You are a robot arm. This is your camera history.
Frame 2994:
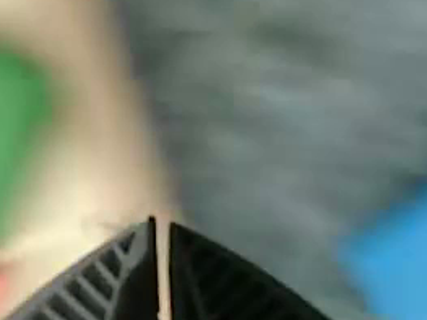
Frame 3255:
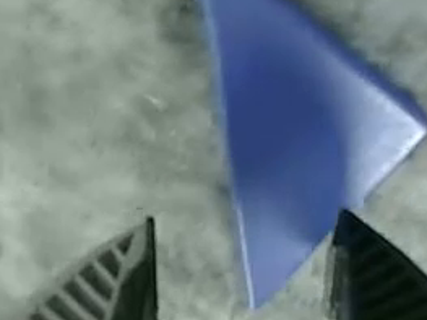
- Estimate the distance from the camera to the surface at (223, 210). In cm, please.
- approx. 13.5 cm
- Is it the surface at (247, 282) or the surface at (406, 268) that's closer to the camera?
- the surface at (406, 268)
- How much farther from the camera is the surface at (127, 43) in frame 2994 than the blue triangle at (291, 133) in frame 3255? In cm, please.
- 2.2 cm
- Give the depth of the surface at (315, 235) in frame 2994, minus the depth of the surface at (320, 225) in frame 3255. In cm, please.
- 2.2 cm
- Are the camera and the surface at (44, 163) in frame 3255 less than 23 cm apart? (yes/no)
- yes
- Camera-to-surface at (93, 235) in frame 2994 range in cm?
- approx. 14.9 cm
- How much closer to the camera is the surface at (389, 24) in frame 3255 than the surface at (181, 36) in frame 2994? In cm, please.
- 2.1 cm
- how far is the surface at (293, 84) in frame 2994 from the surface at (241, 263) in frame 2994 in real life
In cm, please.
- approx. 4.2 cm
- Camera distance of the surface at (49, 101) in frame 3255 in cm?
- approx. 12.9 cm
